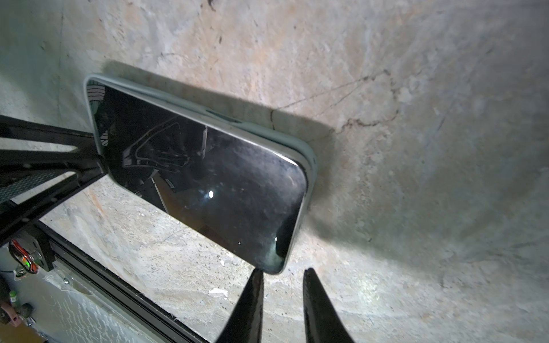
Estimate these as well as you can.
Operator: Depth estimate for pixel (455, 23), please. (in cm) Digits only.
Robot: 6.4
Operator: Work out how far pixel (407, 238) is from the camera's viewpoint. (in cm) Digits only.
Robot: 9.4
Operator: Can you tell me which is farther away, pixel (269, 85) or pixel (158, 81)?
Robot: pixel (158, 81)
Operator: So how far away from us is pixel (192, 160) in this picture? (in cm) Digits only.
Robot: 10.5
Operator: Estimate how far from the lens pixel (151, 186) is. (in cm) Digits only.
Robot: 12.7
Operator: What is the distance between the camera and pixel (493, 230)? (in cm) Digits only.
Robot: 8.0
